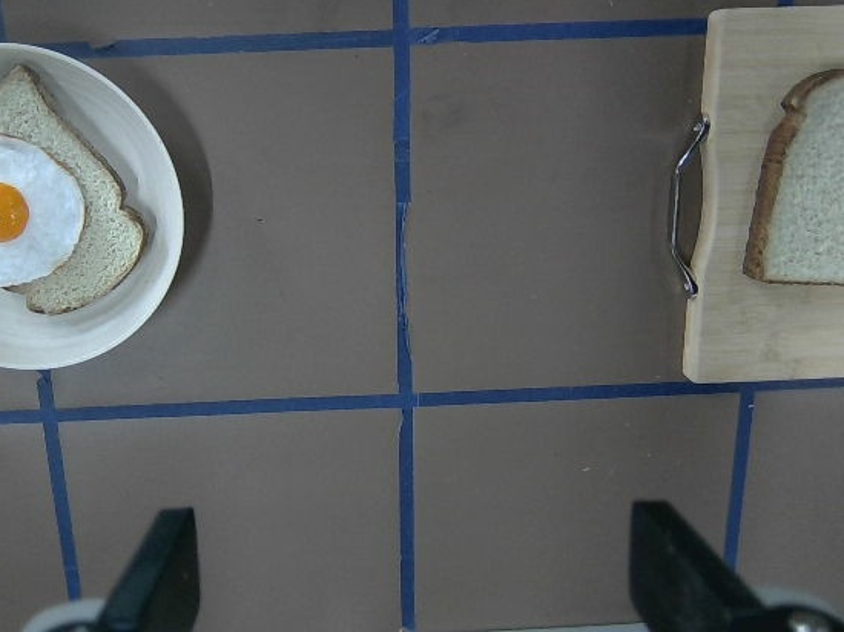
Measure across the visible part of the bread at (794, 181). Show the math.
True size ≈ 12.1 cm
Edge pixels: (794, 86), (794, 283)
Size in the image = 283 - 86 = 197 px
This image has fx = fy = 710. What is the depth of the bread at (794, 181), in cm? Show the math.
Depth = focal length × true size / size in the image = 710 × 12.1 / 197 = 43.6 cm
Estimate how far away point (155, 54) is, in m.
0.435
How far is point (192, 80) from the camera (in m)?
0.439
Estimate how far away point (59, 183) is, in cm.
42.8
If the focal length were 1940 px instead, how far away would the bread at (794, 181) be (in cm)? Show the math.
Depth = focal length × true size / size in the image = 1940 × 12.1 / 197 = 119.2 cm
